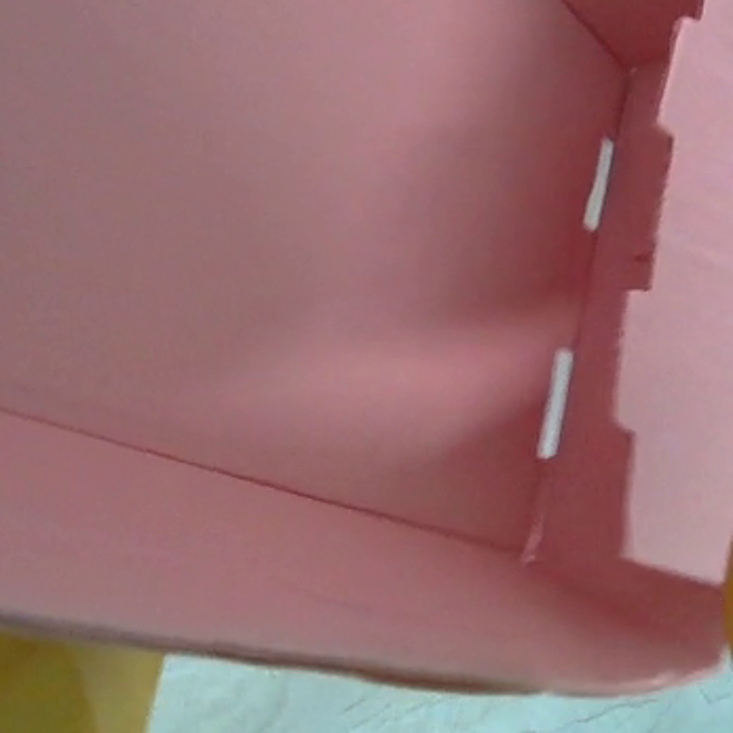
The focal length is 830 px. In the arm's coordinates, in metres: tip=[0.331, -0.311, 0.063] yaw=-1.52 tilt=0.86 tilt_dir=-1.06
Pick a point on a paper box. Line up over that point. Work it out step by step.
Paper box: pixel (218, 311)
Where the gripper would land: (262, 494)
Gap right in the image ~ -0.004 m
Gap up in the image ~ 0.026 m
Image right, in the arm's axes = (cos(yaw), sin(yaw)) = (cos(-1.52), sin(-1.52)) = (0.051, -0.999)
Image up, in the arm's axes = (-sin(yaw), cos(yaw)) = (0.999, 0.051)
Move = gap right * image right + gap up * image up = -0.004 * (0.051, -0.999) + 0.026 * (0.999, 0.051) = (0.026, 0.005) m
Goal = tip + move = (0.331, -0.311) + (0.026, 0.005) = (0.357, -0.306) m
Length of the move = sqrt(0.026**2 + 0.005**2) = 0.026 m
Lined up to begin with (within 0.02 m)? 0.026 >= 0.02, so no
